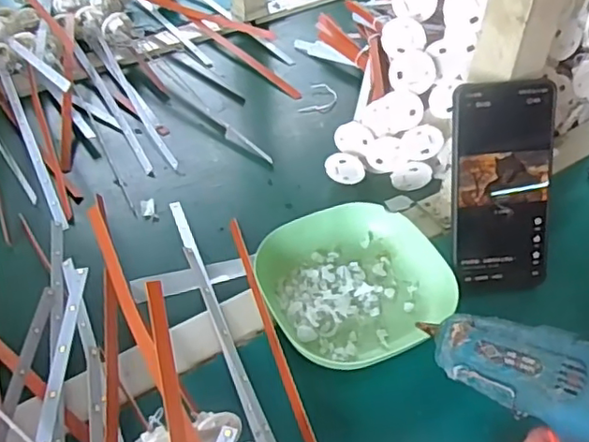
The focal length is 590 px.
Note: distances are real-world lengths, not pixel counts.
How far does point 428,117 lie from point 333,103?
0.171m

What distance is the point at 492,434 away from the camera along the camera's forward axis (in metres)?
0.391

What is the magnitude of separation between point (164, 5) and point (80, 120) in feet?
0.858

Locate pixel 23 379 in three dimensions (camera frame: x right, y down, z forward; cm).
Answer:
(-19.1, 11.2, 41.9)

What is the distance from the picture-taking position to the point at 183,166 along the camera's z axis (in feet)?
2.032

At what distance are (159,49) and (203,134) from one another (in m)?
0.186

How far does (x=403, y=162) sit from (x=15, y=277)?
0.363 meters

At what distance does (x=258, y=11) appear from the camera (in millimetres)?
825

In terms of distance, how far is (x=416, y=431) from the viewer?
400 millimetres

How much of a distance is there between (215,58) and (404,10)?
30.5 centimetres

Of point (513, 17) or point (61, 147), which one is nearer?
point (513, 17)

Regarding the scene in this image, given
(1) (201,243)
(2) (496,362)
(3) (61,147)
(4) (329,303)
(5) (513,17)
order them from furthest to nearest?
(3) (61,147) → (1) (201,243) → (4) (329,303) → (5) (513,17) → (2) (496,362)

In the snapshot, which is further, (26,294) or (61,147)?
(61,147)

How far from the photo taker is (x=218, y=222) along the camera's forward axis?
1.821ft

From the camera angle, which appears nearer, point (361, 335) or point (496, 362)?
point (496, 362)

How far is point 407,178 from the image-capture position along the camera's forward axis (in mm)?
568

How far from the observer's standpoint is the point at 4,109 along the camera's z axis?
667mm

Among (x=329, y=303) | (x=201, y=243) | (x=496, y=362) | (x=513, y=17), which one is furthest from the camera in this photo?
(x=201, y=243)

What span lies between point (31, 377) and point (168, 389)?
129 mm

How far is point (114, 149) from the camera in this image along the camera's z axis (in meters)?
0.632

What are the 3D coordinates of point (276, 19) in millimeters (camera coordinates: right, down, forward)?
(-25, -290, 848)

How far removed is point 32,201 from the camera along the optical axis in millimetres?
569

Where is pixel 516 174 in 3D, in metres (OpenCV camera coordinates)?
(0.172, -0.036, 0.454)
